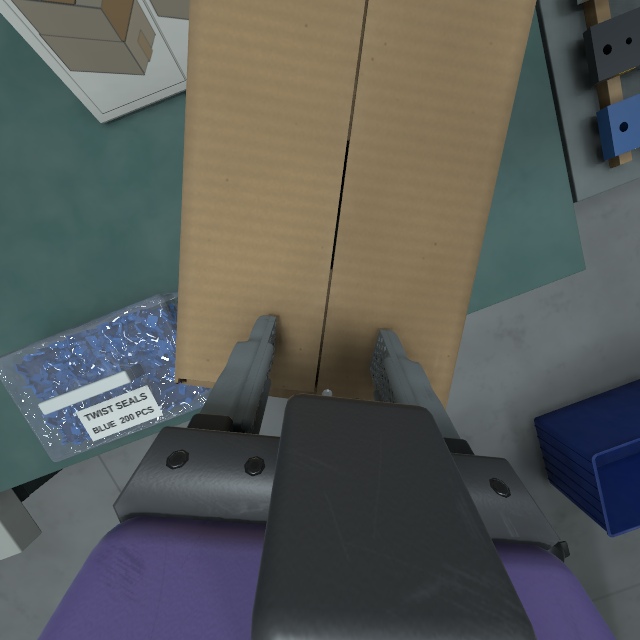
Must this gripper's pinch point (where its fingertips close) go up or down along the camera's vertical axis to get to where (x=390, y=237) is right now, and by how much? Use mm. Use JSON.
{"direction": "up", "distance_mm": 62}

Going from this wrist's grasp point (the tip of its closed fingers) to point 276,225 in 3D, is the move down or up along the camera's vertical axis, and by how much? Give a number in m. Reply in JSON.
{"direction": "up", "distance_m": 0.068}

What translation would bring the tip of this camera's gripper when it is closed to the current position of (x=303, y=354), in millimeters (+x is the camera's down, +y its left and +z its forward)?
(8, 13, 5)

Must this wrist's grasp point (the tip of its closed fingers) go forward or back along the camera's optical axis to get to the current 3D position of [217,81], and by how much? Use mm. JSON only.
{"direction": "back", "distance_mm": 22}

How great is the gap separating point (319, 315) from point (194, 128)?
0.121 meters

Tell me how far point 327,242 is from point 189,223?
7.8 centimetres

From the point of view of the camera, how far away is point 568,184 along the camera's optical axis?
33.4cm

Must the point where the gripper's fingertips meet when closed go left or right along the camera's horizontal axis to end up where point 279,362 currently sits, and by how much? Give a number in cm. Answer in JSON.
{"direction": "left", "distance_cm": 2.8}

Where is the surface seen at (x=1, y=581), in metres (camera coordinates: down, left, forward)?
(1.321, 1.610, 1.321)

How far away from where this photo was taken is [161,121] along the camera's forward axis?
0.304 meters

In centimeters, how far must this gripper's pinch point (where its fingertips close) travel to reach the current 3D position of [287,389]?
4.2

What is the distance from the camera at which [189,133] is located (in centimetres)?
13.9

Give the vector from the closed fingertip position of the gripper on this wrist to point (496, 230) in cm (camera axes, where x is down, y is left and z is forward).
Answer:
(-13.0, -22.7, 18.3)

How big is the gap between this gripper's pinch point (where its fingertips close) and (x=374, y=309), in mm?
36

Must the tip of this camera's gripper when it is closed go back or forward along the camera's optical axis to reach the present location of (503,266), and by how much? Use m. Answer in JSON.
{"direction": "forward", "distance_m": 0.191}

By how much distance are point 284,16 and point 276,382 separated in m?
0.196

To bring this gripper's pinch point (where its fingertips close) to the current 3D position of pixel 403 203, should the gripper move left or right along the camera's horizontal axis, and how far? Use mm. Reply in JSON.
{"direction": "right", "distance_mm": 45}

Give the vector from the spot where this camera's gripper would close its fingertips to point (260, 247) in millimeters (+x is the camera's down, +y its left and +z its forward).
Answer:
(-55, 37, -7)

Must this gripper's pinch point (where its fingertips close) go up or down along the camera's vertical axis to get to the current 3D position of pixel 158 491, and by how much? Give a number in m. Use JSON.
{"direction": "down", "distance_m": 0.022}

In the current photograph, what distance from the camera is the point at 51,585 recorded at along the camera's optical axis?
1.337 meters
